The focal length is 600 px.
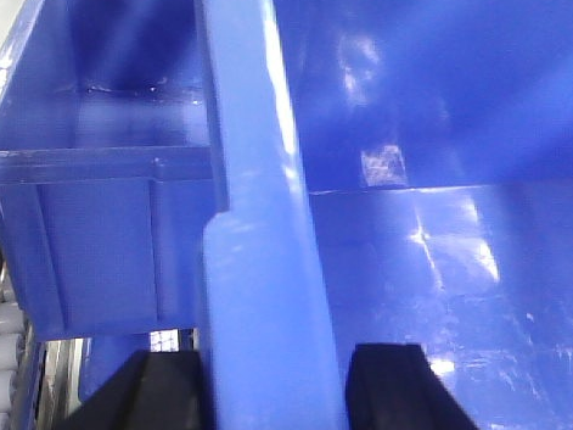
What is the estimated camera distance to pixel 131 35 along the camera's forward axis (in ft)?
2.468

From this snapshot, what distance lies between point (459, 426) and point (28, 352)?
455mm

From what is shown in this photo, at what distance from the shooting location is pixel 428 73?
0.956ft

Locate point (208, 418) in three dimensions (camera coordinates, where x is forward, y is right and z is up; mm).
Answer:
(93, -12, -31)

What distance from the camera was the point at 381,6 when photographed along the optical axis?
254mm

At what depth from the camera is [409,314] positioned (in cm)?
30.5

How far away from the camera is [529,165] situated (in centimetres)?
35.3

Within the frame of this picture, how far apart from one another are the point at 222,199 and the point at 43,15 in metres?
0.552

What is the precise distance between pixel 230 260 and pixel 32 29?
1.624 ft

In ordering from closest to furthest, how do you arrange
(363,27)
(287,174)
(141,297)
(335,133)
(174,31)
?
(287,174), (363,27), (335,133), (141,297), (174,31)

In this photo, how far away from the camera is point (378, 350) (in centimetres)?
9.9

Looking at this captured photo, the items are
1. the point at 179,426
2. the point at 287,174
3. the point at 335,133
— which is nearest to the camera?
the point at 179,426

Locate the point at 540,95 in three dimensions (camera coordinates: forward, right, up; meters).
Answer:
(0.311, 0.129, 0.061)

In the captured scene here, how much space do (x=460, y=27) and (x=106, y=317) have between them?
0.323 m

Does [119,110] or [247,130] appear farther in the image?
[119,110]

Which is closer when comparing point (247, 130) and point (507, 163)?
point (247, 130)

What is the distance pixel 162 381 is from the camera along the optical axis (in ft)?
0.315

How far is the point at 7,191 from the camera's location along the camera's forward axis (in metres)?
0.366

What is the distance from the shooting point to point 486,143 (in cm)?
33.6

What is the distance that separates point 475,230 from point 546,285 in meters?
0.046

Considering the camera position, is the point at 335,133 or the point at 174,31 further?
the point at 174,31

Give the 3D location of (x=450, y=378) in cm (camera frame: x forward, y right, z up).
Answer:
(28.8, 7.7, -7.7)

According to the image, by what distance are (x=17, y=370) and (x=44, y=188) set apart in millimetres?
171
